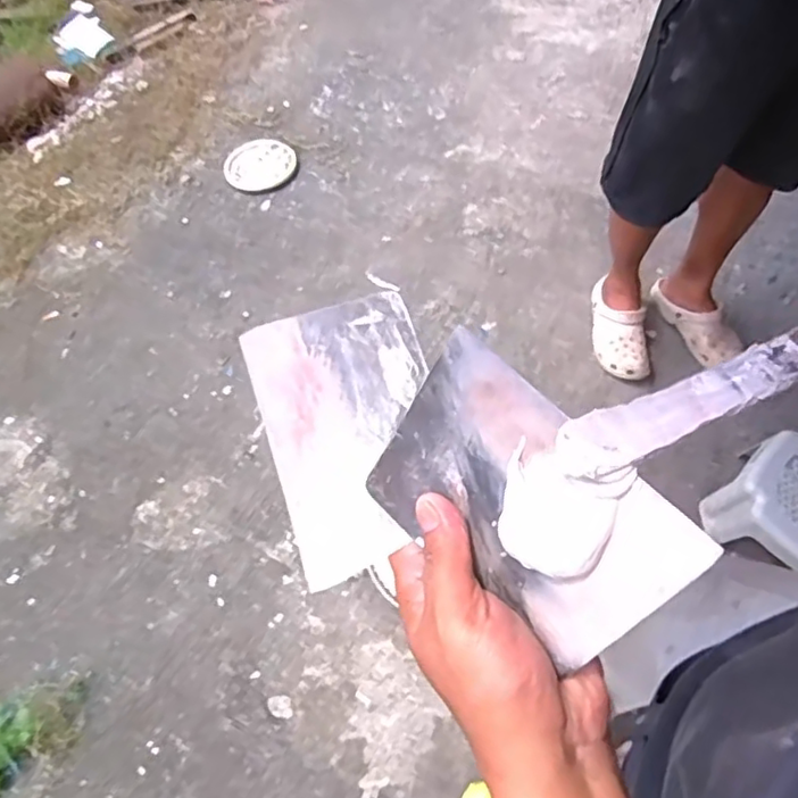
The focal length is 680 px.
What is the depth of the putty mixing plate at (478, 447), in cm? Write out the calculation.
Edge pixels: (412, 403), (648, 617)
Physical size ≈ 14.0 cm
Size in the image = √((648 - 412)² + (617 - 403)²) = 319 px
Distance from the camera = focal length × physical size / size in the image = 680 × 14.0 / 319 = 29.8 cm
